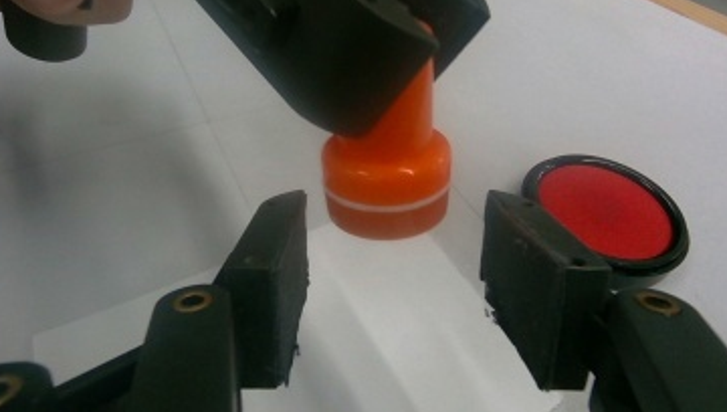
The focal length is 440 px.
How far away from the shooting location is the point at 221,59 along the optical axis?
0.274 meters

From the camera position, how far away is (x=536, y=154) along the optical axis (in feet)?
0.756

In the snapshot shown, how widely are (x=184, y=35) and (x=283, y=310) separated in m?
0.274

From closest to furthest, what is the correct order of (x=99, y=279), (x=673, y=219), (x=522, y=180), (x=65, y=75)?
(x=99, y=279) → (x=673, y=219) → (x=522, y=180) → (x=65, y=75)

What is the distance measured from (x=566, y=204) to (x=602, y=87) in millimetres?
132

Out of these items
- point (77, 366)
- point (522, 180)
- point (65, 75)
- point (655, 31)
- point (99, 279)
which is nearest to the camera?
point (77, 366)

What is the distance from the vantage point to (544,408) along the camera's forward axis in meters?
0.143

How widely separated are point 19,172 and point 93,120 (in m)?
0.045

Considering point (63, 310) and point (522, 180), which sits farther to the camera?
point (522, 180)

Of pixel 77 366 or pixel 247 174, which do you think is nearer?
pixel 77 366

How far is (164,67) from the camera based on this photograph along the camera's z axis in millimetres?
264

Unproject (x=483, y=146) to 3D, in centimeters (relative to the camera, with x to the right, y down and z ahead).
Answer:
(6.3, -3.1, 23.2)

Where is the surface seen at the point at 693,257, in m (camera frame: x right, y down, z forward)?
(0.142, 0.022, 0.190)

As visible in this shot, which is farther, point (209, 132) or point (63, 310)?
point (209, 132)

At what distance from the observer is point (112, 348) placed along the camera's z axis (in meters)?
0.148

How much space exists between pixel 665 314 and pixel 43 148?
253 millimetres

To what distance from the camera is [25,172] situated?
200 millimetres

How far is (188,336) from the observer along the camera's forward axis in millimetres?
61

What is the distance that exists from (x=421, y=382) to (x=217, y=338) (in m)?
0.103

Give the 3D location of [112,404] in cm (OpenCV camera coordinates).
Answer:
(-3.5, 2.7, 6.0)

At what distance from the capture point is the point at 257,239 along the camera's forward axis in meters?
0.081

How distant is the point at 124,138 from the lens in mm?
220

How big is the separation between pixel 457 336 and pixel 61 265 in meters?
0.154
